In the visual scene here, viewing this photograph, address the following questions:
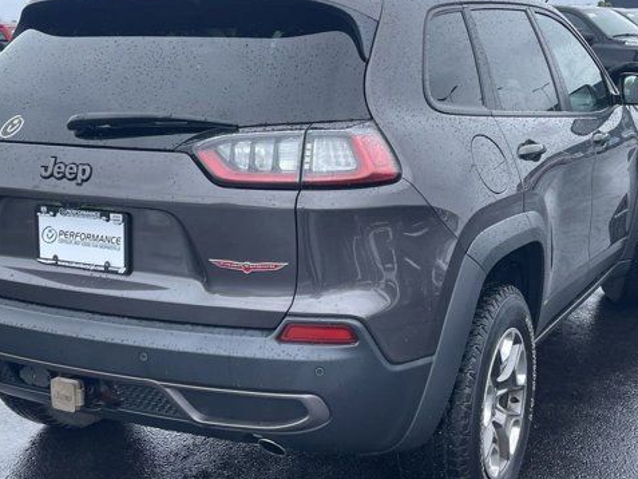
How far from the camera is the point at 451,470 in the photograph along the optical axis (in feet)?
9.61

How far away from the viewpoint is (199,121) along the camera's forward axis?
2.59 metres

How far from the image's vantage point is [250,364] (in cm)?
249

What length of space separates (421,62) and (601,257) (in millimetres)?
2010

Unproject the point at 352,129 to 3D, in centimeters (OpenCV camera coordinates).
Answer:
(9, -30, 254)

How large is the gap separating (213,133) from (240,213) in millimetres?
244

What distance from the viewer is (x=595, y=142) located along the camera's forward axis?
4.16m

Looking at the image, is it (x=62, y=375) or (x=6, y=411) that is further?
(x=6, y=411)

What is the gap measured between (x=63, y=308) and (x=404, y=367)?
1002 mm

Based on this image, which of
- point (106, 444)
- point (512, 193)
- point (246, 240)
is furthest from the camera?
point (106, 444)

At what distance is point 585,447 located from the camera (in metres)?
3.78

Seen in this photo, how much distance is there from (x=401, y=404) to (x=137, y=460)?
143 centimetres

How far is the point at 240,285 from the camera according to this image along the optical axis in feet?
8.30

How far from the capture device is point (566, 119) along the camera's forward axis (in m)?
3.87

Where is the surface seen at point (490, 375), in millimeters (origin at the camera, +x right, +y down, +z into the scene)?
(556, 441, 3070)

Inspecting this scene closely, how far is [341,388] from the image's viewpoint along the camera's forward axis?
2.50 metres

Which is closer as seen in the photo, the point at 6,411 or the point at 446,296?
the point at 446,296

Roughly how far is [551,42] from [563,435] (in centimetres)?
168

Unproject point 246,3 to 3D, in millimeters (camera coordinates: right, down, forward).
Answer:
(-208, -681, 2720)

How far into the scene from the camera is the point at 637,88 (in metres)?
4.77

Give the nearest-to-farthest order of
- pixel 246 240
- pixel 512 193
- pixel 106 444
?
pixel 246 240 → pixel 512 193 → pixel 106 444

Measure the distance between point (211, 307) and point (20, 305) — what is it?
26.1 inches
